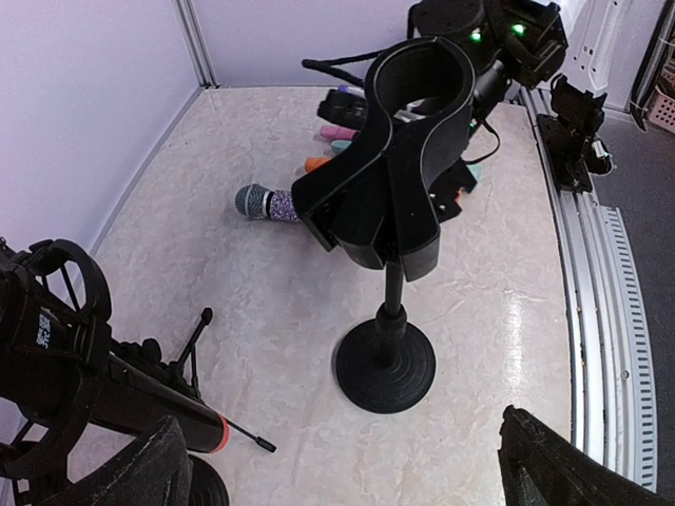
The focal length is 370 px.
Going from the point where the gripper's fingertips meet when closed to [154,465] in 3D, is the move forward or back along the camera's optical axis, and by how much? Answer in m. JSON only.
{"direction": "back", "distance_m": 0.019}

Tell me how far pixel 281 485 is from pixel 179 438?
0.305m

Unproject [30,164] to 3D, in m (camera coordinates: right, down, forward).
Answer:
(-0.444, -0.128, 0.397)

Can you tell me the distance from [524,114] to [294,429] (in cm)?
67.4

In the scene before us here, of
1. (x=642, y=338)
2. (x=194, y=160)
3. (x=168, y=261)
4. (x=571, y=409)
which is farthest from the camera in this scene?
(x=194, y=160)

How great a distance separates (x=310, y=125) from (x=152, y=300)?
400 millimetres

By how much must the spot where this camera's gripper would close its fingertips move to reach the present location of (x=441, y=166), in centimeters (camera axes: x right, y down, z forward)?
(3.8, -8.4, 4.2)

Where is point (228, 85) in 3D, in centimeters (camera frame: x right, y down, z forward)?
(-27.6, -42.0, 84.2)

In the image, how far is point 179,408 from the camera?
19.0cm

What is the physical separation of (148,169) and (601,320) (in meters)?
0.776

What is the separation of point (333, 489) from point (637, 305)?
0.457 meters

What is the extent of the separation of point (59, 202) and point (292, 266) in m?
0.389

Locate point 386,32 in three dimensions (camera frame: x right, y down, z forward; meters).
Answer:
(0.098, -0.453, 0.667)

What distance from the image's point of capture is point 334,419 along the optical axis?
1.218ft

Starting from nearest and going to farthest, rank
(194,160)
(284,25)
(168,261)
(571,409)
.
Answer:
(571,409) < (168,261) < (194,160) < (284,25)

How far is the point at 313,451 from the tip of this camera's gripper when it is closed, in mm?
304

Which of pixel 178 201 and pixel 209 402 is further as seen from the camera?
pixel 178 201

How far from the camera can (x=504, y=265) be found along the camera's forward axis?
1.499 ft

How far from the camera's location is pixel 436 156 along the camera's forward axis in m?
0.130

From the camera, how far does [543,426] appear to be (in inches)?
3.02

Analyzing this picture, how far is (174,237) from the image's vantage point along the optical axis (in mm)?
527

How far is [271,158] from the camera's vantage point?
0.603 meters

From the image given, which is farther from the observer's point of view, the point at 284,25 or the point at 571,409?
the point at 284,25

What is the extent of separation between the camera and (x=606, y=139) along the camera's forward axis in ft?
1.909

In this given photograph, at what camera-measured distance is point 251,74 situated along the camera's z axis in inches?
31.65

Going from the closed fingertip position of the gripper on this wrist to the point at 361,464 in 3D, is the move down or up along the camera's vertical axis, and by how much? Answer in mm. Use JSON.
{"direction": "down", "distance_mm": 166}
